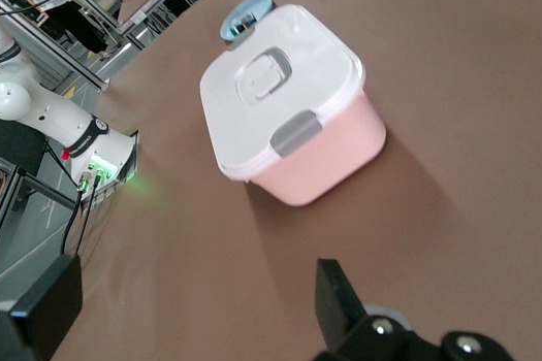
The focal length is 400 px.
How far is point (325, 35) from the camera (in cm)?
58.1
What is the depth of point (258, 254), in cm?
61.6
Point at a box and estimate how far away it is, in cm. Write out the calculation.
Location: (295, 125)
Endpoints: (218, 163), (357, 58)
Apparent size = √((357 − 218)² + (163 − 58)²) = 174 px
True size ≈ 23.4 cm
Depth = focal length × true size ÷ apparent size = 400 × 23.4 ÷ 174 = 53.8 cm
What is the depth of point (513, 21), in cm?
57.7
